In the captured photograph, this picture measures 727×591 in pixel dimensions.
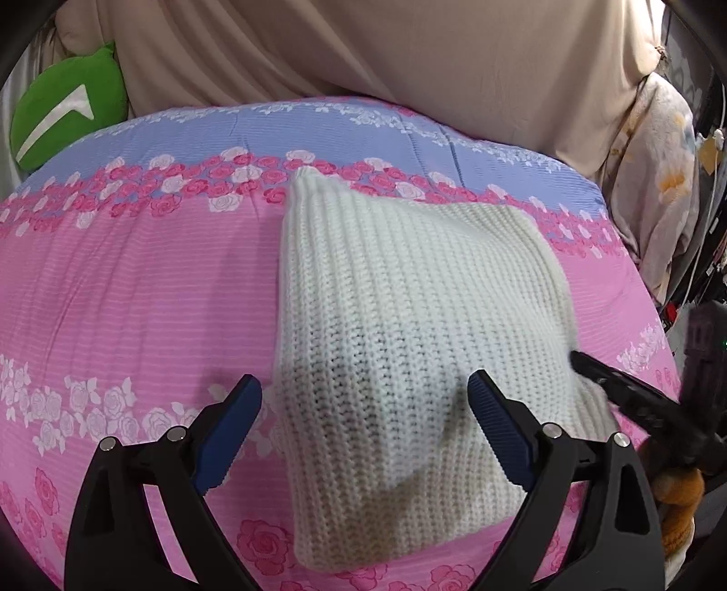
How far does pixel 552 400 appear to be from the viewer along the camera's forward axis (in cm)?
13.7

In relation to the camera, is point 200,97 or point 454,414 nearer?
point 454,414

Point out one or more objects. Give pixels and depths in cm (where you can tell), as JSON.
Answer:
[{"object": "white ribbed knit garment", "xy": [400, 296], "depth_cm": 13.9}, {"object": "green cushion", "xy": [68, 105]}, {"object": "pink rose-print bed cover", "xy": [136, 296], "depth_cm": 15.4}]

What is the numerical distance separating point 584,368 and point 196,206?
35.6cm

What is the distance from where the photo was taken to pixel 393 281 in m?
0.143

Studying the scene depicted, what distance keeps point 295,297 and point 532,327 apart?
14.5cm

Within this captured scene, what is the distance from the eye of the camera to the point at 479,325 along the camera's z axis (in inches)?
5.63

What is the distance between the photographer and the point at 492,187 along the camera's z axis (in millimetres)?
349

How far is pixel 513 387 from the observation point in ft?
0.431

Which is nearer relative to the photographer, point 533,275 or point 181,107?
point 533,275

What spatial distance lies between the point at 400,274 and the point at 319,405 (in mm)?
78

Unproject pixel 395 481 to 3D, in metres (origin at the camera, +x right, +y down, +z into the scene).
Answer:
(0.014, 0.082, 0.105)

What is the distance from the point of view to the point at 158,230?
7.53 inches

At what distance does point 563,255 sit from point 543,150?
0.347m

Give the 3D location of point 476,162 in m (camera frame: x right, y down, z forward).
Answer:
(0.180, -0.215, 0.381)

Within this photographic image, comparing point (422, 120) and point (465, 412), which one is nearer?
point (465, 412)

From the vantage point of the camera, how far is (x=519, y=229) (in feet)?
0.674

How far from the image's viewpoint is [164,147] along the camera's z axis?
25.0cm
